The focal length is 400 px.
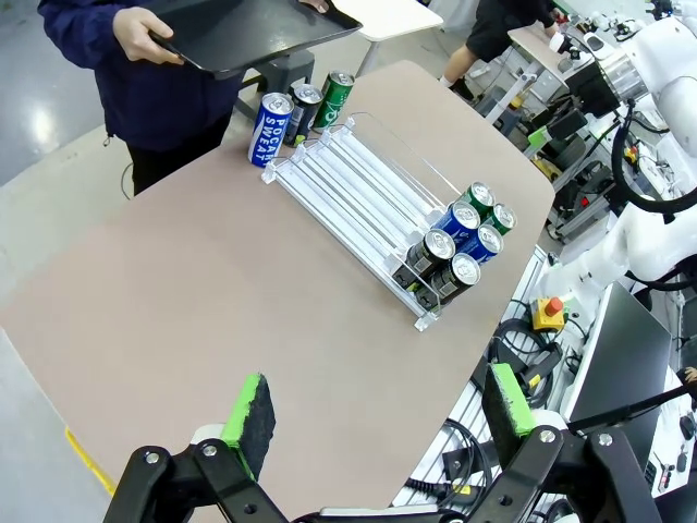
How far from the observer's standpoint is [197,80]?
0.652m

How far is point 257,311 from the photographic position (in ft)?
1.816

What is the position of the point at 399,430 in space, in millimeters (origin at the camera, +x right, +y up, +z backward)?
(75, -242, -547)

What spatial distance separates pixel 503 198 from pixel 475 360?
43.8cm

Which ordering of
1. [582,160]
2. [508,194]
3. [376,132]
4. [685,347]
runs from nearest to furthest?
[376,132], [508,194], [582,160], [685,347]

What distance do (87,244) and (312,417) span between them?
413mm

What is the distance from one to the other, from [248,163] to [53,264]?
369 mm

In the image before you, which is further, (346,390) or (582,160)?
(582,160)

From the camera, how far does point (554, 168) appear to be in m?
2.450

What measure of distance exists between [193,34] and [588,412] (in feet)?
3.682

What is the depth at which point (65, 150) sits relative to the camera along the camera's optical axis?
1.466m

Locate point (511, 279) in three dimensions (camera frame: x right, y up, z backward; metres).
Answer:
(0.342, -0.026, -0.780)

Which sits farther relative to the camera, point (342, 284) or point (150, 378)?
point (342, 284)

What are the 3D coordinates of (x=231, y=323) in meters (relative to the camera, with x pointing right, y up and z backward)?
(-0.163, -0.078, -0.531)

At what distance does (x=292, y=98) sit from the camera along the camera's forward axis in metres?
0.636

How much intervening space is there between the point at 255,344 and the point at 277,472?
17.7cm

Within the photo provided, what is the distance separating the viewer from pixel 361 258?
0.653 metres

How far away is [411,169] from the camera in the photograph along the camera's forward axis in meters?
0.814

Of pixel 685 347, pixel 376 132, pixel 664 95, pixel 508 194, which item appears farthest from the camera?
pixel 685 347

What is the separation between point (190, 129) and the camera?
74.7cm

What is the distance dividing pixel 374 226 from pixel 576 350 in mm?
722

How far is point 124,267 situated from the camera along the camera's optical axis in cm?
50.4
